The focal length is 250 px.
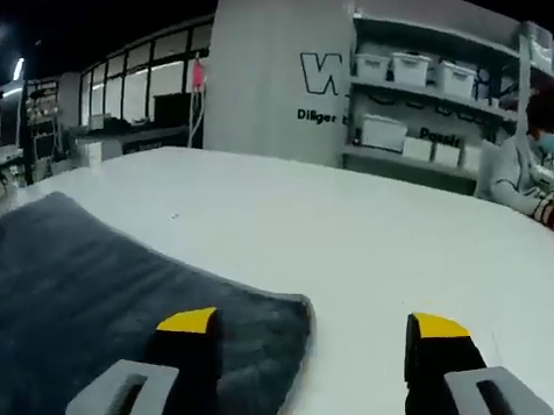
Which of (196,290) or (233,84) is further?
(233,84)

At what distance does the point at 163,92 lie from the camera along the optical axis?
3734 millimetres

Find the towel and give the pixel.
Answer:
(94, 297)

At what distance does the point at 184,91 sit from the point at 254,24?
185.7cm

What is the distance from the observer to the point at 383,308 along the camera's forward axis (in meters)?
0.24

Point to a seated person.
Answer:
[525,169]

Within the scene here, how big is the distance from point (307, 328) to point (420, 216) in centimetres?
42.8

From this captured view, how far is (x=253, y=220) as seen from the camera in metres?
0.44

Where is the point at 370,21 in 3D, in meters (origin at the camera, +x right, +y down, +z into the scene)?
(0.694, -1.485, 1.436)

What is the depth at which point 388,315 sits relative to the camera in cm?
22.9

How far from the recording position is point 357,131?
199.5 cm

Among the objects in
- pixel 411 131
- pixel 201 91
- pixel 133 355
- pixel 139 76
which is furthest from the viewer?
pixel 139 76

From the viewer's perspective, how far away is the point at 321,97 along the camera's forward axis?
92.32 inches

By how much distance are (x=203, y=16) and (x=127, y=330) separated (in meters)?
4.22

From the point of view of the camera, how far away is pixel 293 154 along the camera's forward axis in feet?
8.80

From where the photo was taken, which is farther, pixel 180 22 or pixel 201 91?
pixel 180 22

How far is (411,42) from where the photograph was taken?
1.68m

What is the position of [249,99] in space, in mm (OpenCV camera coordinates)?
(-325, -1192, 2541)

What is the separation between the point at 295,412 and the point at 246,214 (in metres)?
0.36
